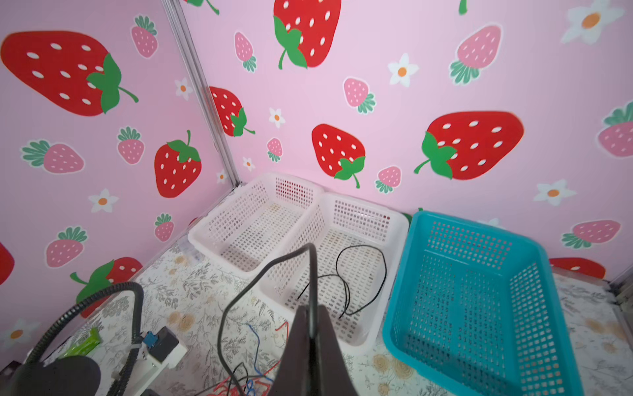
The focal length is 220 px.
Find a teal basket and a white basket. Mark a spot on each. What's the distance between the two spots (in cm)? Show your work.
Teal basket: pixel (475, 327), depth ≈ 46.4 cm
White basket: pixel (240, 231), depth ≈ 73.6 cm
Gap in the image plane ≈ 59.9 cm
Depth gap = 73.6 − 46.4 = 27.2 cm
Straight-line distance = √(gap in the image plane² + depth gap²) = √(59.9² + 27.2²) = 65.8 cm
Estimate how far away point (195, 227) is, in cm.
62.7
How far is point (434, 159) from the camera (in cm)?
56.3
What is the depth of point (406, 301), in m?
0.508
